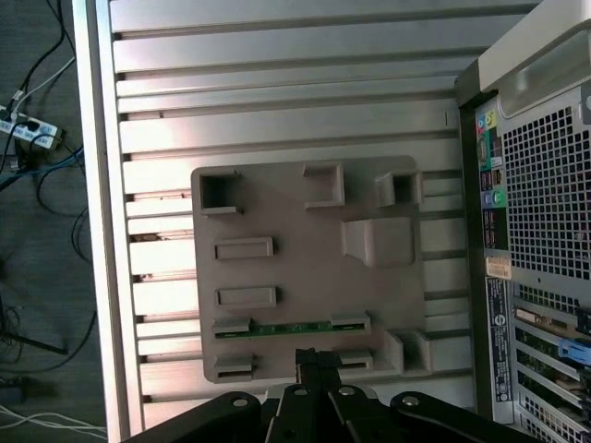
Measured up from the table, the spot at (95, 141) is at 0 cm.
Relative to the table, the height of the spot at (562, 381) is 8 cm.
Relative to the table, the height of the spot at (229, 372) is 2 cm.
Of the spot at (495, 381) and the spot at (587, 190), the spot at (587, 190) is higher.
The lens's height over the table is 36 cm.
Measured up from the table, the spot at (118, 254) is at 0 cm.
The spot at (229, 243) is 2 cm above the table.
